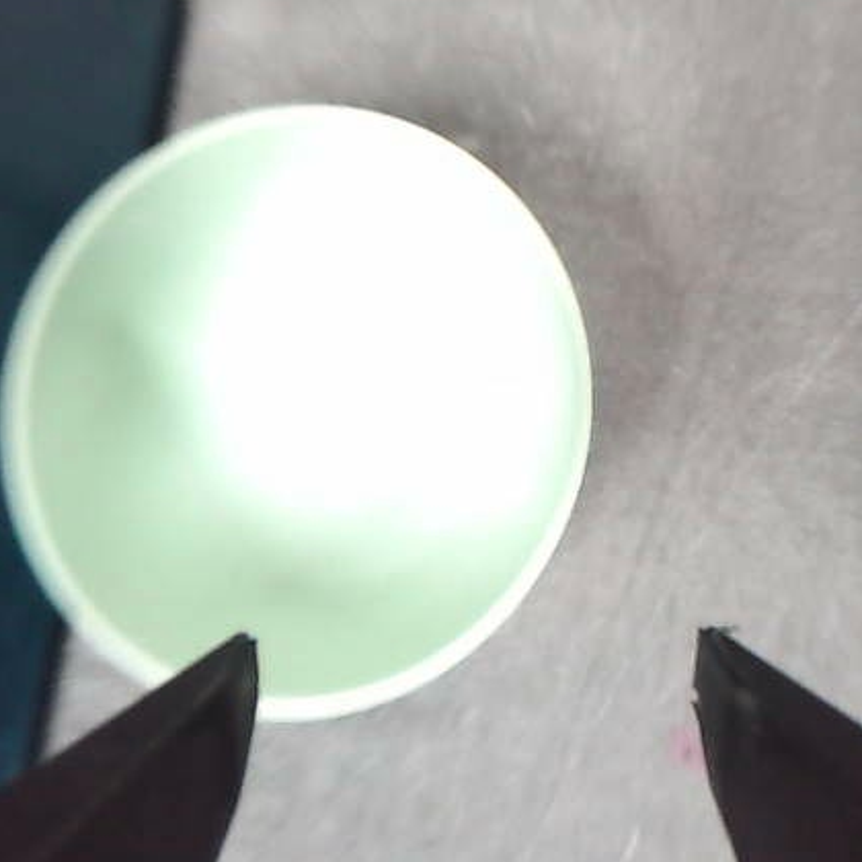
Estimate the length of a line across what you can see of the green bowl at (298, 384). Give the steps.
True size ~ 13.7 cm
Edge pixels: (17, 324), (576, 492)
Size in the image = sqrt((576 - 17)**2 + (492 - 324)**2) = 584 px
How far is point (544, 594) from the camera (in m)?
0.25
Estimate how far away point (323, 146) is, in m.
0.22
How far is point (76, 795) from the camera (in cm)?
8.3
